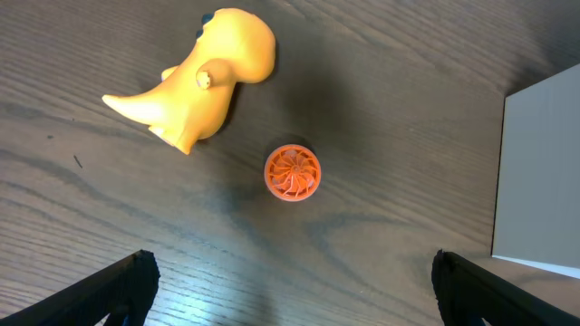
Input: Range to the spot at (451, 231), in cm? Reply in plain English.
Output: Around 30.5 centimeters.
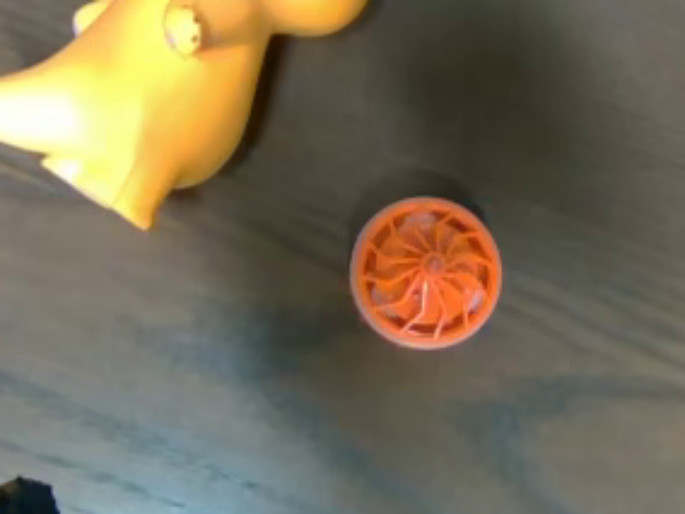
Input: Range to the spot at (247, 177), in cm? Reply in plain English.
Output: Around 29.1 centimeters.
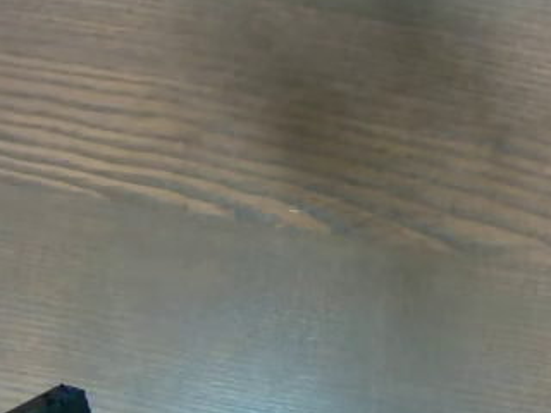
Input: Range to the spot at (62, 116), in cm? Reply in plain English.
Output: Around 36.3 centimeters.
